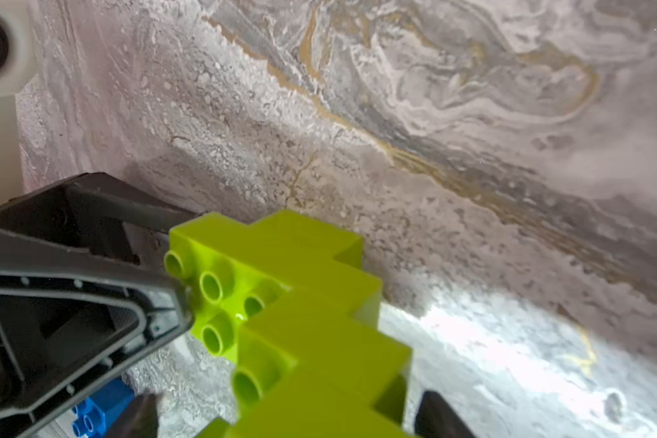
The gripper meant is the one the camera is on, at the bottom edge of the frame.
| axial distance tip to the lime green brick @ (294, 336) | 0.7 centimeters. |
